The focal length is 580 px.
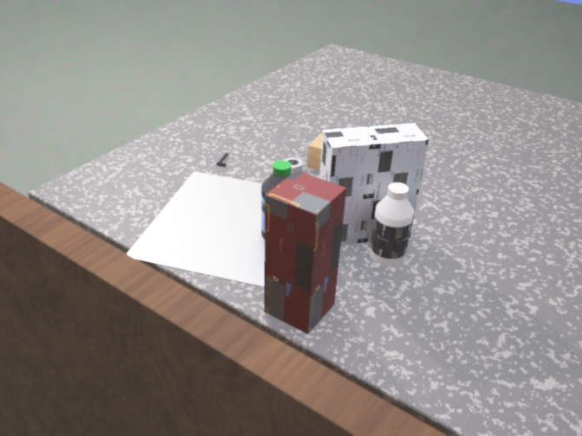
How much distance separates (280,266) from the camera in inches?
30.82

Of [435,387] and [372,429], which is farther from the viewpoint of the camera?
[435,387]

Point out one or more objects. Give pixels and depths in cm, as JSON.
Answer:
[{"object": "box", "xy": [302, 249], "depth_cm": 74.2}, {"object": "bottle", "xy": [391, 227], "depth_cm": 90.8}]

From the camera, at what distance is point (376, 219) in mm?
925

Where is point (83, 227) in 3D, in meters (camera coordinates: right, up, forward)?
(-0.377, -0.017, 1.028)

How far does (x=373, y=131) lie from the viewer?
92.1 cm

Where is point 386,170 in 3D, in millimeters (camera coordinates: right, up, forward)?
(151, 75, 922)

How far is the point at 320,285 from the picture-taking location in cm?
79.2

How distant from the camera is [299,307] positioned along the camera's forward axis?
80.1cm

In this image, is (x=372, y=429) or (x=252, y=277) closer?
(x=372, y=429)

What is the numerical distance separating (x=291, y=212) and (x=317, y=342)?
8.09 inches

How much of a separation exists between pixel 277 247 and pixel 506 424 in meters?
0.353

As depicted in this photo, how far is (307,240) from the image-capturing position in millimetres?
730

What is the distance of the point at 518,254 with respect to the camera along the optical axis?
989 mm

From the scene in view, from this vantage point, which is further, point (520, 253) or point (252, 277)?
point (520, 253)

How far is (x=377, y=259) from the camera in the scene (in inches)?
37.59

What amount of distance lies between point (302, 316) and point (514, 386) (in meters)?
0.287

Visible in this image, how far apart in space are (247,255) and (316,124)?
1.715 feet
